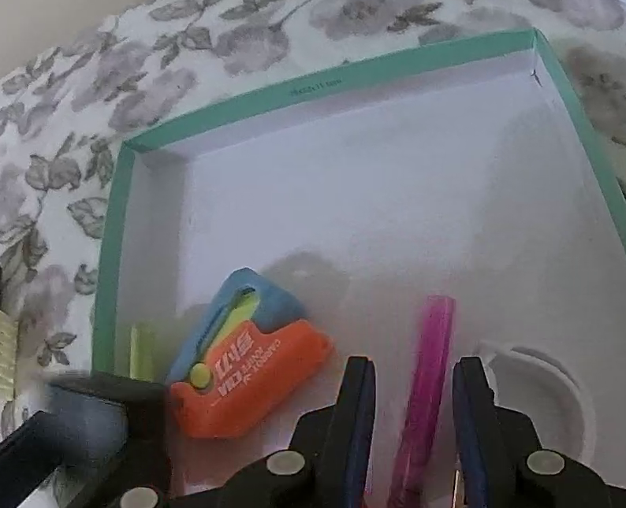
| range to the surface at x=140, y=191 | 26.1 centimetres |
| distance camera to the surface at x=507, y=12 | 24.9 centimetres |
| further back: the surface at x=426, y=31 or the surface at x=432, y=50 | the surface at x=426, y=31 |
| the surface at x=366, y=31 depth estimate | 27.5 centimetres |
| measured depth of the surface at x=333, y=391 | 19.1 centimetres |
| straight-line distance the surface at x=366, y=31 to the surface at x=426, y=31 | 3.8 centimetres |
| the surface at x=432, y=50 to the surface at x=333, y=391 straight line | 16.3 centimetres |
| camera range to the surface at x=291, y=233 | 22.8 centimetres |
